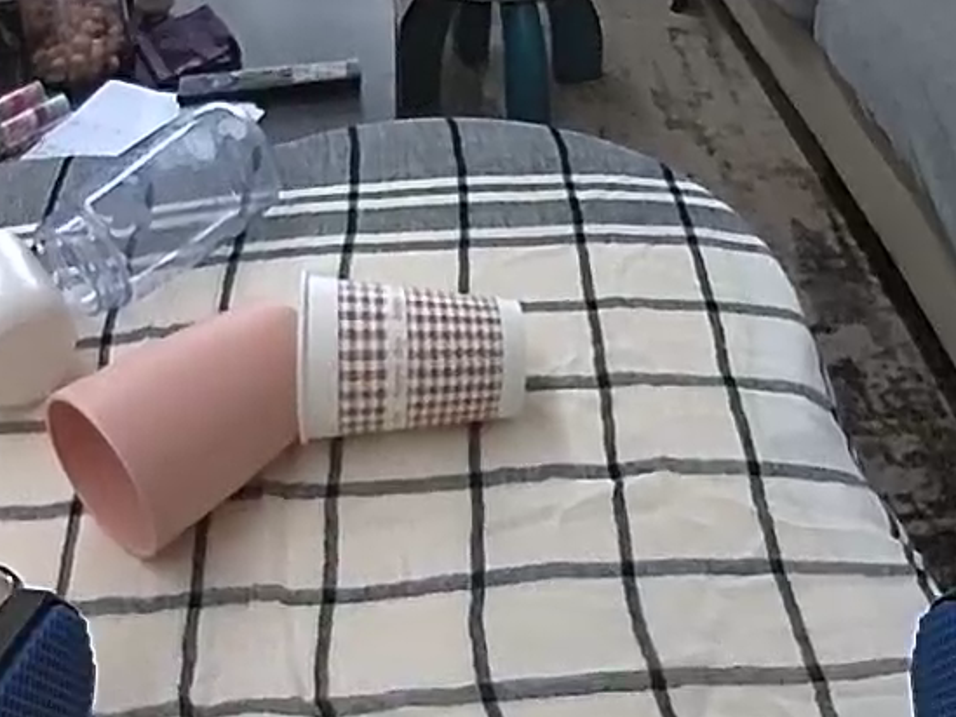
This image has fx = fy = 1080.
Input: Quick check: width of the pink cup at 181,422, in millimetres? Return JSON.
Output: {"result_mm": 65}
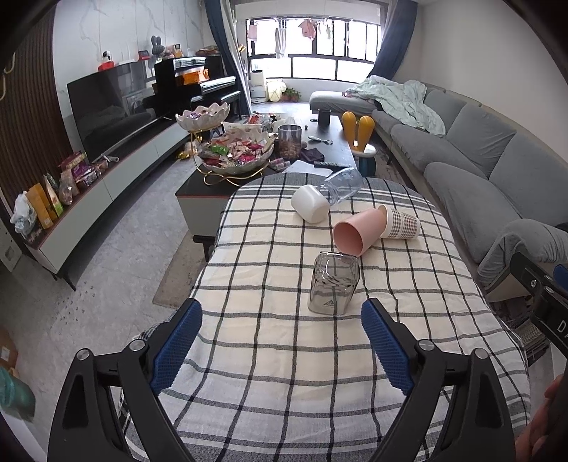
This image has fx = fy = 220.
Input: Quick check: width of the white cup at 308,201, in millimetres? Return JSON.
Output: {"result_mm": 84}
